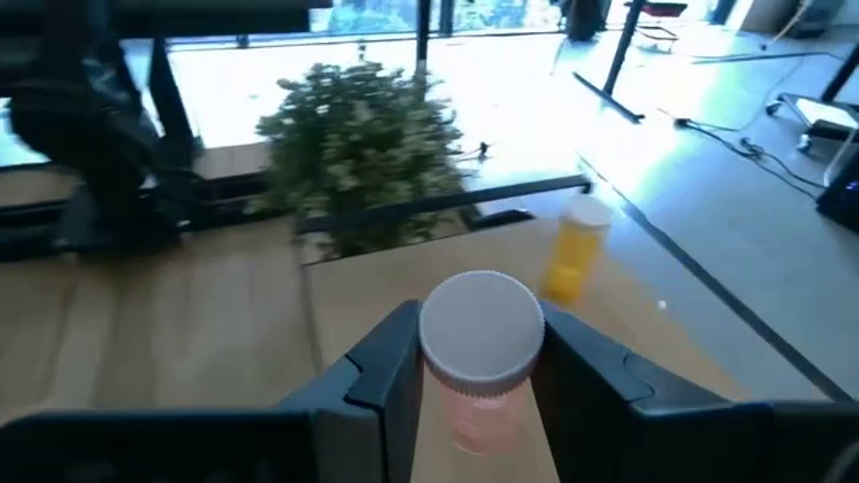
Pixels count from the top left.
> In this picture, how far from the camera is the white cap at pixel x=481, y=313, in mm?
about 91 millimeters
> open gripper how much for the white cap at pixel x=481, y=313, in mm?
about 25 millimeters
